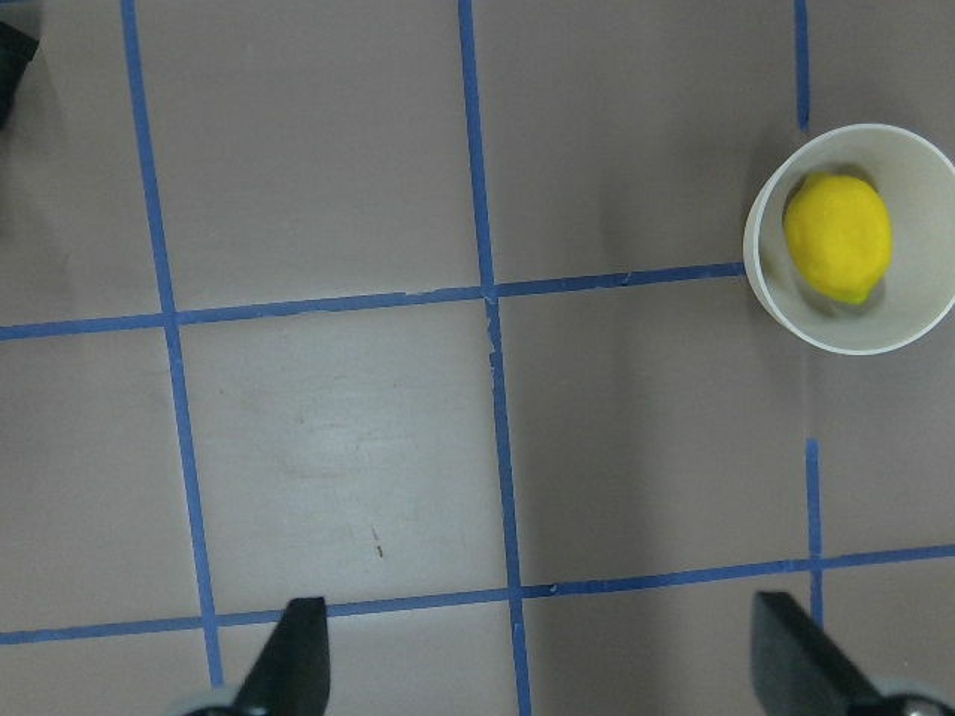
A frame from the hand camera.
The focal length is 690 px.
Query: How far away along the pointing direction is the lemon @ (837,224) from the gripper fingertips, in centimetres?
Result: ~32.1 centimetres
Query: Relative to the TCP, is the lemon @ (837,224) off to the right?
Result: Yes
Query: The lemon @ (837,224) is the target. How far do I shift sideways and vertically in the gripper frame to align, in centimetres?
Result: Right: 22.4 centimetres, up: 11.4 centimetres
